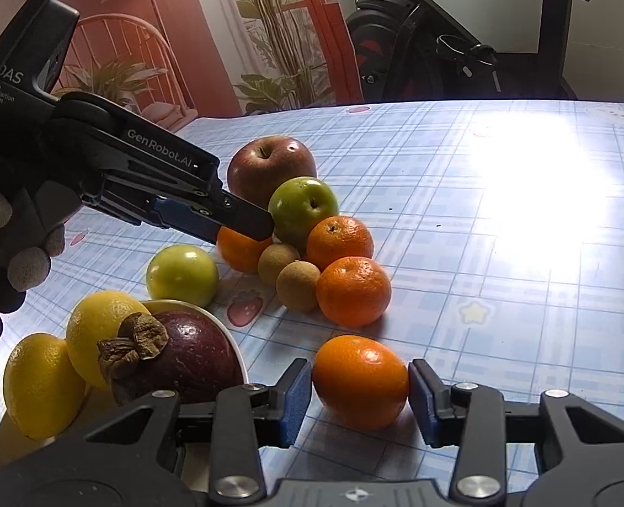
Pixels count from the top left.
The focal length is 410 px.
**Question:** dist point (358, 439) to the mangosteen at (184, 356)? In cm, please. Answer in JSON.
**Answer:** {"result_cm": 7.9}

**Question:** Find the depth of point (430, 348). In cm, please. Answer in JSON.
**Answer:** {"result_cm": 18.1}

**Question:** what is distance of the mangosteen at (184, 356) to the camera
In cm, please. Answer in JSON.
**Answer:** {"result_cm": 15.8}

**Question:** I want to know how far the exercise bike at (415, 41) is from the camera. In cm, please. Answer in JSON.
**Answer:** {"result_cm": 102.3}

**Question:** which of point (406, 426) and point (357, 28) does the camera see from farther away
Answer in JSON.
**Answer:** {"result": "point (357, 28)"}

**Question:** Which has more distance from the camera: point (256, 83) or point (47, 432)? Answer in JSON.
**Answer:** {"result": "point (256, 83)"}

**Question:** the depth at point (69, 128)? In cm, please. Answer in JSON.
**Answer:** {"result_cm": 14.9}

